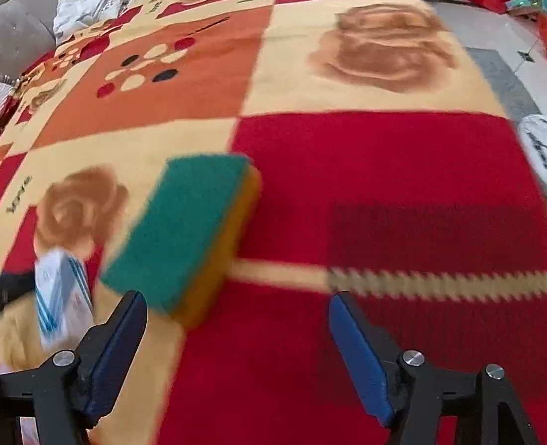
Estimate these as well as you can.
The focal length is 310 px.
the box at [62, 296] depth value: 156 mm
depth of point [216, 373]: 144 mm
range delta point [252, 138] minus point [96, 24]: -723 mm
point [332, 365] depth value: 137 mm
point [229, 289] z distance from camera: 168 mm
